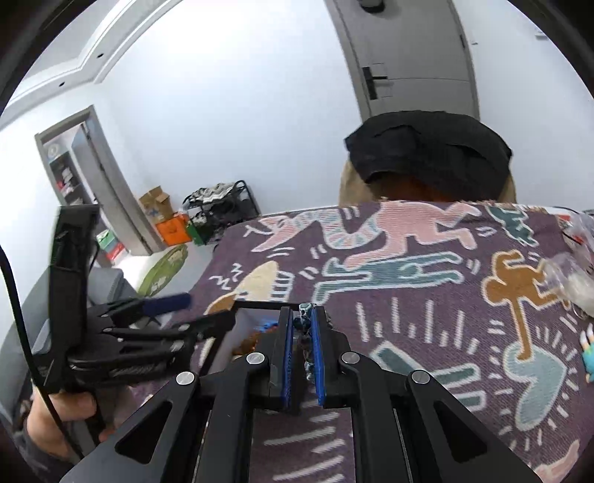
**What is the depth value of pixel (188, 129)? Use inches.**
I'd estimate 62.8 in.

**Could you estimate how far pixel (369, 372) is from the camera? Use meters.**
Somewhere near 0.069 m.

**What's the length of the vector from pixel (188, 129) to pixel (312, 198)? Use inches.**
approx 50.0 in

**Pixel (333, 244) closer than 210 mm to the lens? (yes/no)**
no

